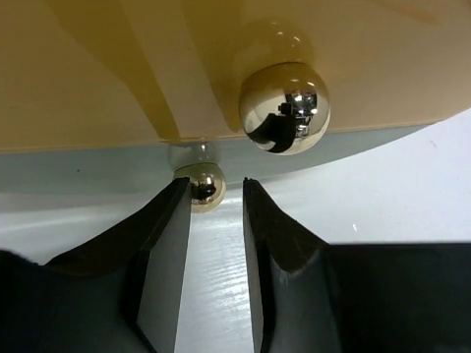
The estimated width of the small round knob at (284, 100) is 2.1 centimeters.
